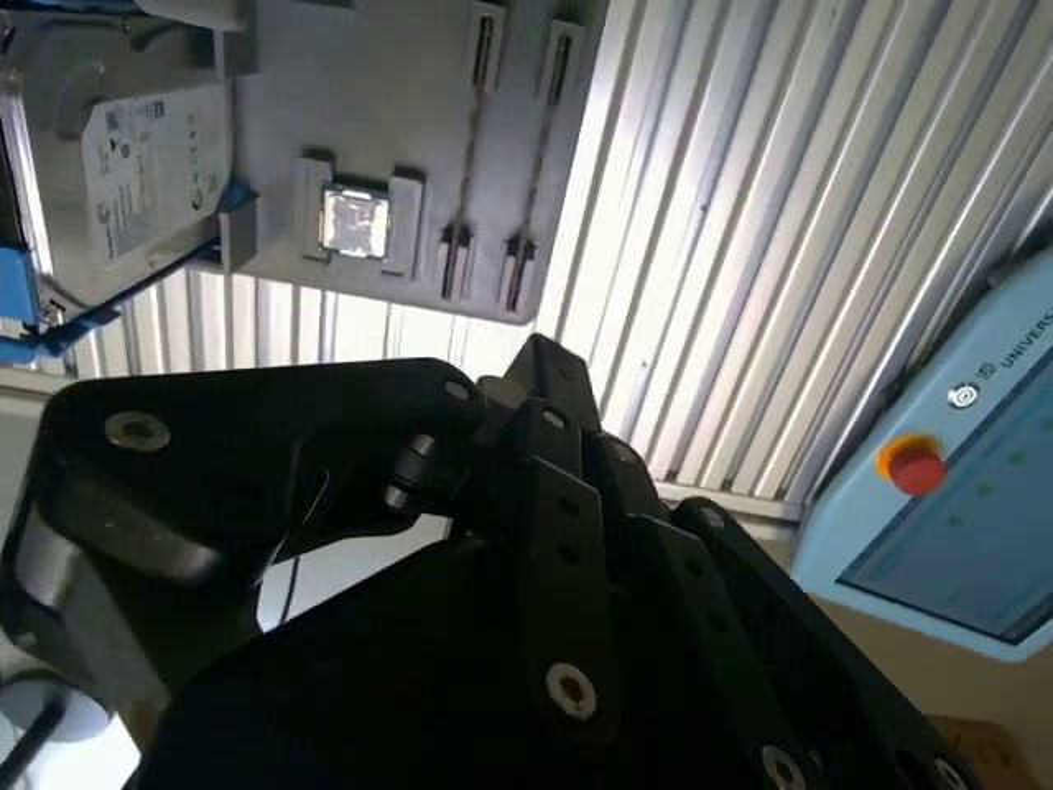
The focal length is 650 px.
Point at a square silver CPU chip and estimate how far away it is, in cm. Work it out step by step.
Position in the image: (356, 214)
Edge pixels: (353, 258), (357, 190)
Span in the image = √((357 - 353)² + (258 - 190)²) = 68 px
Physical span ≈ 3.5 cm
Distance = focal length · physical span / span in the image = 650 · 3.5 / 68 = 33.5 cm
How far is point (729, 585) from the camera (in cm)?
10.7
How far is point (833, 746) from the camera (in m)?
0.08
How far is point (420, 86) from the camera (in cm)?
31.7
